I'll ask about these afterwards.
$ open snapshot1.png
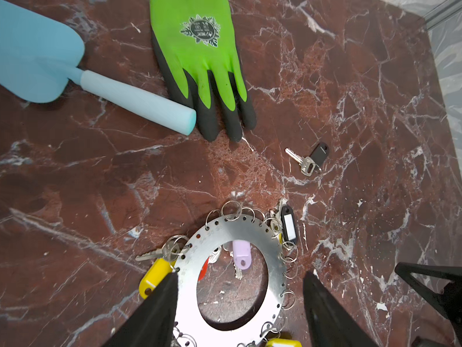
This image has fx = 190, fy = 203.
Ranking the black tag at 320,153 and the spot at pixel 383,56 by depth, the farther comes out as the spot at pixel 383,56.
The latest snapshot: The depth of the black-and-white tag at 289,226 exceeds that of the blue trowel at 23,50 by nine centimetres.
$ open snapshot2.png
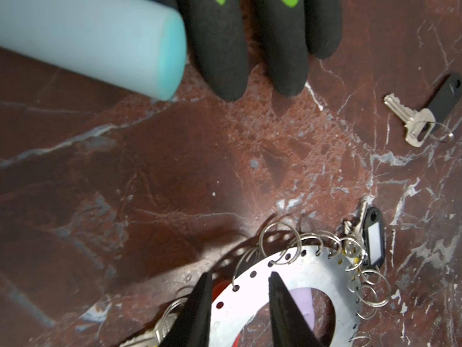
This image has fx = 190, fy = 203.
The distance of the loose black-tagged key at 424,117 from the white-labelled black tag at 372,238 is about nine centimetres.
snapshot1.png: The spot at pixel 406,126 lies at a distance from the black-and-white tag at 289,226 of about thirty-seven centimetres.
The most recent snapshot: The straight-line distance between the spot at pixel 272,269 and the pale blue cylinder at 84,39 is twelve centimetres.
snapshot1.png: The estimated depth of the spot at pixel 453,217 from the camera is forty-three centimetres.
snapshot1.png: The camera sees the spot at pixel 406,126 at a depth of forty centimetres.
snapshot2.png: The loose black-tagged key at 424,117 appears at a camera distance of fourteen centimetres.
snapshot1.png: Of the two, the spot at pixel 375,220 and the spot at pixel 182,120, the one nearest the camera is the spot at pixel 182,120.
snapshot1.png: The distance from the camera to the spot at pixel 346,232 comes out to thirty centimetres.
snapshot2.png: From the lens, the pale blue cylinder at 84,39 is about six centimetres away.
